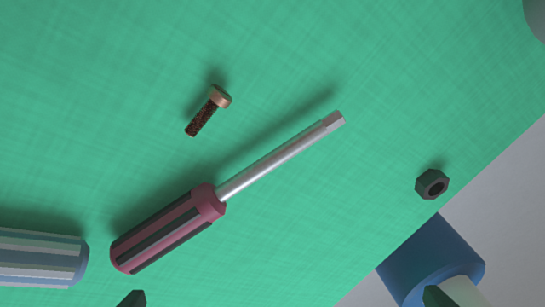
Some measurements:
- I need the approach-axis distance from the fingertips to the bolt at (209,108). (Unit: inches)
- 2.3 in.
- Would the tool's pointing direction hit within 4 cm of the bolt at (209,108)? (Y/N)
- N.
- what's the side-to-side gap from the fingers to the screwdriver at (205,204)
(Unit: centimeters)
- 3.6 cm to the left.
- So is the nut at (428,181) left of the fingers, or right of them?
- Right.
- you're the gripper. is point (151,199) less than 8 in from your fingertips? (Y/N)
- Y.
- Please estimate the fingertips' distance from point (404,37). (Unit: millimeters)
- 131 mm.
